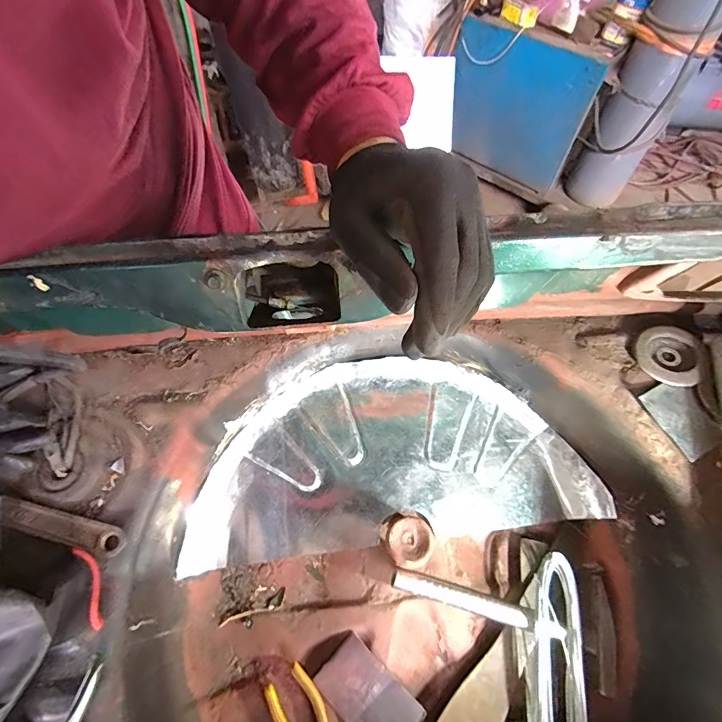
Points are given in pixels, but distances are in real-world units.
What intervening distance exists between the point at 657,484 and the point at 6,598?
672mm

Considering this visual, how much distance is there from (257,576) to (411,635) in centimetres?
20.9

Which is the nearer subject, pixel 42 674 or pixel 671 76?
pixel 42 674

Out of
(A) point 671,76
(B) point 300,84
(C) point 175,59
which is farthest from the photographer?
(A) point 671,76

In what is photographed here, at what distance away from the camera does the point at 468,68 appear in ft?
5.599

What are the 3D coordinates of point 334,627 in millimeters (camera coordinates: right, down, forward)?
(-33, 325, 487)

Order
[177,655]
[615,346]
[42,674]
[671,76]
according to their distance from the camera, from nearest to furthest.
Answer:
[42,674] < [177,655] < [615,346] < [671,76]

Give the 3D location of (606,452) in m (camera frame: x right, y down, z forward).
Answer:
(0.324, 0.120, 0.526)

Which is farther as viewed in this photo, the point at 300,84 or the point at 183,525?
the point at 183,525

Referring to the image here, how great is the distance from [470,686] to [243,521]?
334 millimetres

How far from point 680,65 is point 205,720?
1975mm

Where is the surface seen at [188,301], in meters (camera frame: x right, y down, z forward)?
(-0.128, -0.044, 0.298)

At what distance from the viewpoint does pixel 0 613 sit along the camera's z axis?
34.0 centimetres

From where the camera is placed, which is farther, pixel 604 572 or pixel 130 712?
pixel 604 572

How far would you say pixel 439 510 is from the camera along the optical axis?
1.771 feet

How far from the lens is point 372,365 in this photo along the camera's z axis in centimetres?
62.1

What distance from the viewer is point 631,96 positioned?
1431mm

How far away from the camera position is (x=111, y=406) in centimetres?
48.8

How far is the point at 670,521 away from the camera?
18.47 inches

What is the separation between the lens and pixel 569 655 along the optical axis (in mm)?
460

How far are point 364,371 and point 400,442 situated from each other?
121 mm

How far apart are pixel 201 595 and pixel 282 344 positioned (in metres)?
0.338

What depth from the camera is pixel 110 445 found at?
0.462 meters
